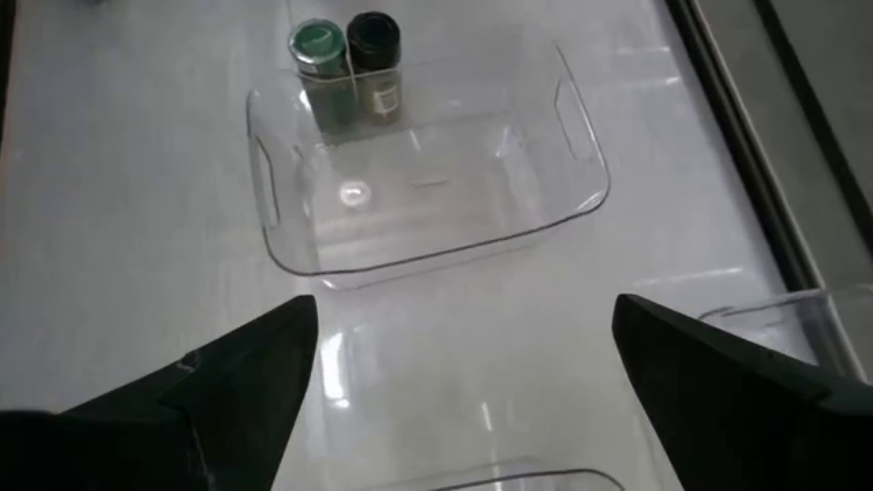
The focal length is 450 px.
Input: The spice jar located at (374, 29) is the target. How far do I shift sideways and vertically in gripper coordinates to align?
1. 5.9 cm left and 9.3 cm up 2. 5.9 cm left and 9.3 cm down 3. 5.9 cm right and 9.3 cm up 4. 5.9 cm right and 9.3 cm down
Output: 1
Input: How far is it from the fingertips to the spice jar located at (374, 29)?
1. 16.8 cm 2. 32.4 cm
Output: 2
